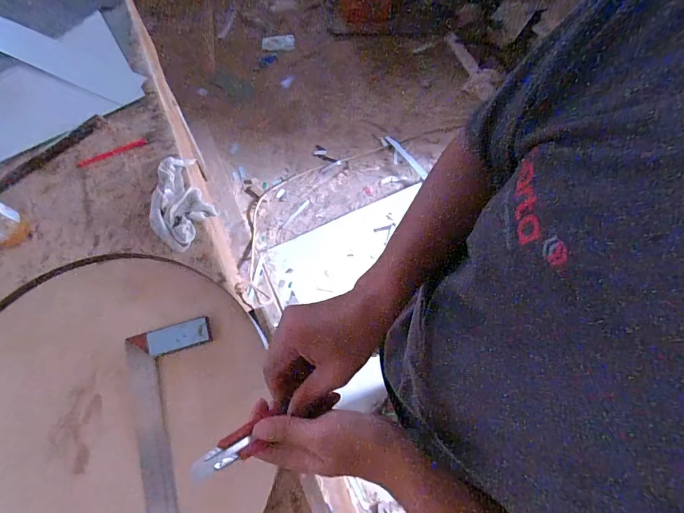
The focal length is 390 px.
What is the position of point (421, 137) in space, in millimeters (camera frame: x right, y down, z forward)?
(329, -495, 1623)

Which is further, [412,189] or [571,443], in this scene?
[412,189]

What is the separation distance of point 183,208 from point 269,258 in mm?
809

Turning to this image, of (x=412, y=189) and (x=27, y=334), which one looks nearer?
(x=27, y=334)

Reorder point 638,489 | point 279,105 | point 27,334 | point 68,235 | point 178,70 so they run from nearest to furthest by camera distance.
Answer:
point 638,489, point 27,334, point 68,235, point 178,70, point 279,105

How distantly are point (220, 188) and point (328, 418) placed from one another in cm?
132.2

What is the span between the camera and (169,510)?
0.49 metres

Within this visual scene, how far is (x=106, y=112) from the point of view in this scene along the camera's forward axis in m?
0.77

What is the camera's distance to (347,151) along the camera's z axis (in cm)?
164.4

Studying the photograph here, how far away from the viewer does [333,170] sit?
1.64 metres

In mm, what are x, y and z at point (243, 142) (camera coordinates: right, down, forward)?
(-408, -470, 1564)

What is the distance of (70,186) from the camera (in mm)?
676

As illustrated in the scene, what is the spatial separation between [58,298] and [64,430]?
19.4 cm

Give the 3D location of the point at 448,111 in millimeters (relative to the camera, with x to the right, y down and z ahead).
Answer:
(409, -561, 1518)

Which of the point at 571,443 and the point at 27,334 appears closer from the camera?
the point at 571,443

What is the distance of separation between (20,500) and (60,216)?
435mm

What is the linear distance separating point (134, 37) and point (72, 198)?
416 millimetres

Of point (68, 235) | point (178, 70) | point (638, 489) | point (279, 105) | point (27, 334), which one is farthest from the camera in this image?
point (279, 105)

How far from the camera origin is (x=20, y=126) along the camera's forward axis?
0.71 metres

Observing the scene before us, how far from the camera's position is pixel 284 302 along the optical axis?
1413mm

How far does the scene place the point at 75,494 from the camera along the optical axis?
0.48m

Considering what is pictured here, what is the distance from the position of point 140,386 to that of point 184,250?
233 mm

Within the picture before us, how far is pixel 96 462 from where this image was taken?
0.49 meters
